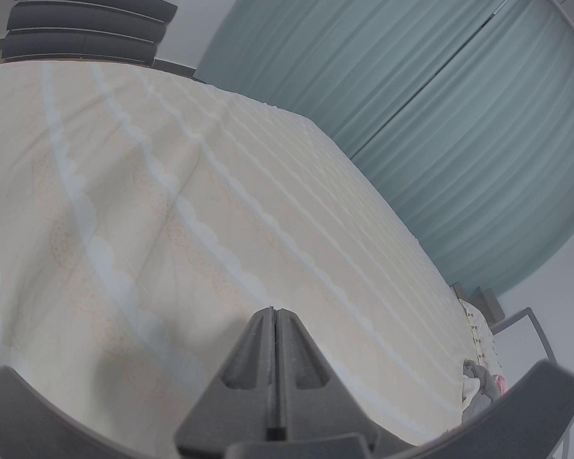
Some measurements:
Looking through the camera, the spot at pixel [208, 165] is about 20.5 cm away.
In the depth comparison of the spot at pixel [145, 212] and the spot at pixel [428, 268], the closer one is the spot at pixel [145, 212].
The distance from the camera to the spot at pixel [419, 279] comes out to 54.4 cm.
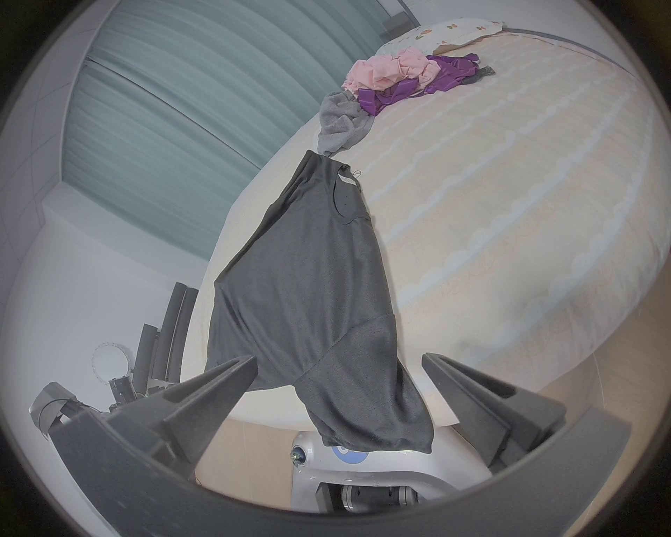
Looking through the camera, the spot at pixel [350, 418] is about 15.1 cm away.
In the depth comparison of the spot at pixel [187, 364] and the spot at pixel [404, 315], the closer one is the spot at pixel [404, 315].
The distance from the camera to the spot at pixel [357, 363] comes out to 16.5 cm.
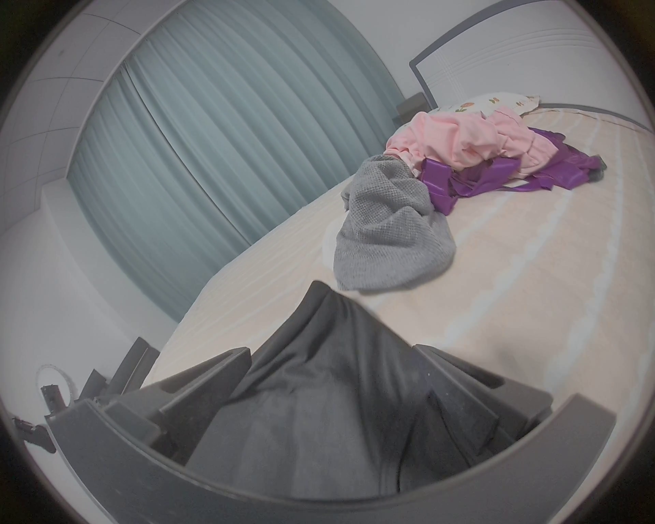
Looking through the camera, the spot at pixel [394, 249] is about 17.5 cm away.
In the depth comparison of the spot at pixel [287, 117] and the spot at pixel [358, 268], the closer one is the spot at pixel [358, 268].
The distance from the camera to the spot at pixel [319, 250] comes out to 37.0 cm.
